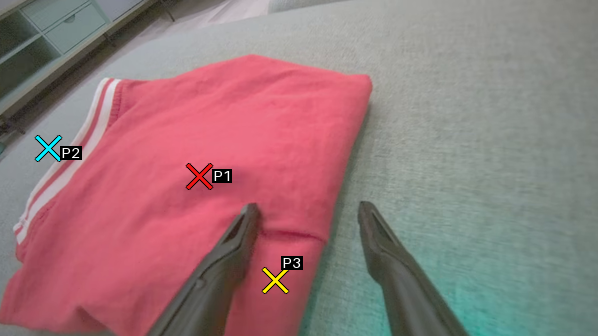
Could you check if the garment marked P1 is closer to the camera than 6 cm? No.
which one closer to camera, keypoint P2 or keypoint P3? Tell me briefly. That would be keypoint P3.
